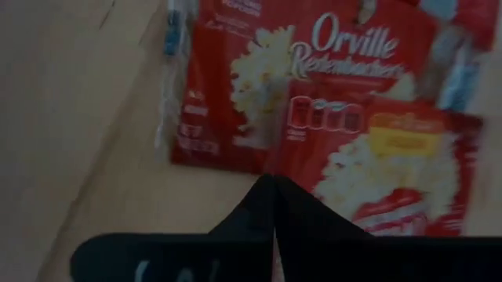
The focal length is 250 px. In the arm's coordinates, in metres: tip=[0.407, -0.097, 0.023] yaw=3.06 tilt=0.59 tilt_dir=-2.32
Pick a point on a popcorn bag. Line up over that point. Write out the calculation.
Popcorn bag: pixel (384, 161)
Where the gripper would land: (249, 184)
Gap right in the image ≈ 0.069 m
Gap up in the image ≈ 0.012 m
Image right, in the arm's axes = (cos(yaw), sin(yaw)) = (cos(3.06), sin(3.06)) = (-0.997, 0.082)
Image up, in the arm's axes = (-sin(yaw), cos(yaw)) = (-0.082, -0.997)
Move = gap right · image right + gap up · image up = 0.069 · (-0.997, 0.082) + 0.012 · (-0.082, -0.997) = (-0.070, -0.006) m
Goal = tip + move = (0.407, -0.097) + (-0.070, -0.006) = (0.337, -0.103) m
Distance to move = √((-0.070)² + (-0.006)²) = 0.070 m
Lined up before moving (within 0.02 m)? 0.070 ≥ 0.02, so no
